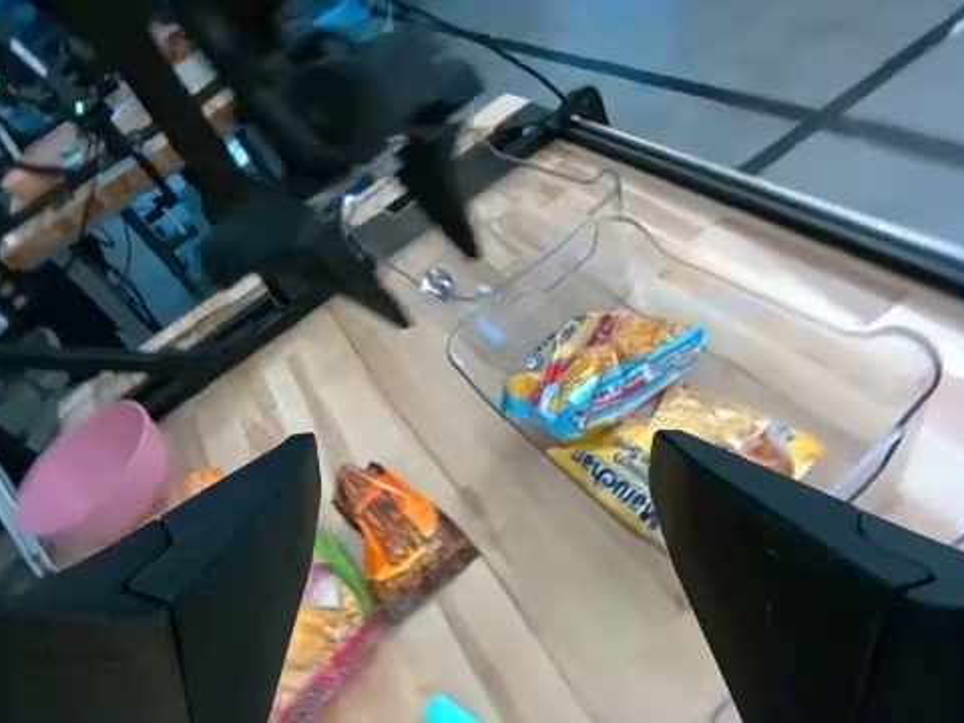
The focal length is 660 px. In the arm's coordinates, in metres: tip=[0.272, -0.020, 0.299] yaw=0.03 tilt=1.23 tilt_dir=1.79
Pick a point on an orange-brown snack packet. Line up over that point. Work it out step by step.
Orange-brown snack packet: pixel (422, 551)
Where the gripper would land: below the image
Offset right in the image ≈ -0.180 m
Offset up in the image ≈ 0.185 m
Image right, in the arm's axes = (cos(yaw), sin(yaw)) = (cos(0.03), sin(0.03)) = (1.000, 0.030)
Image up, in the arm's axes = (-sin(yaw), cos(yaw)) = (-0.030, 1.000)
Move = offset right × image right + offset up × image up = -0.180 × (1.000, 0.030) + 0.185 × (-0.030, 1.000) = (-0.186, 0.180) m
Goal = tip + move = (0.272, -0.020) + (-0.186, 0.180) = (0.086, 0.160) m
Length of the move = √((-0.186)² + 0.180²) = 0.259 m
Lined up already (within 0.02 m)? 0.259 ≥ 0.02, so no
